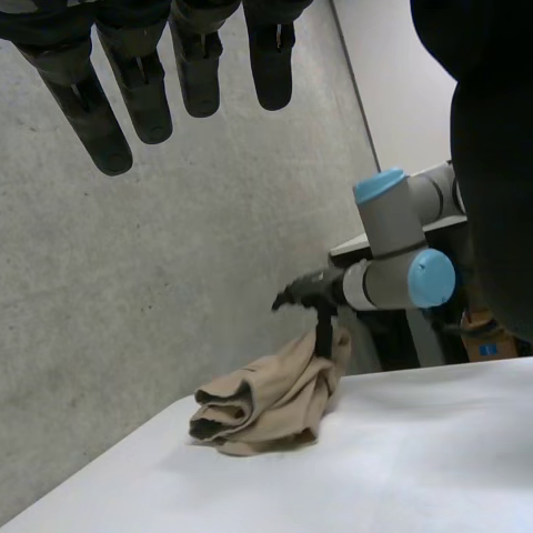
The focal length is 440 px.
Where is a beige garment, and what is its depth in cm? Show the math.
Position in the image: (273, 399)
Edge pixels: (205, 443), (347, 361)
Span in pixels = sqrt((347 - 205)**2 + (443 - 361)**2) = 164 px
True span ~ 24.8 cm
Distance from the camera = focal length * true span / span in pixels = 440 * 24.8 / 164 = 66.5 cm
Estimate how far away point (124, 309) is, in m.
0.877
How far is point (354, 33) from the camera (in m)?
2.577
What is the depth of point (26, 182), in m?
0.755
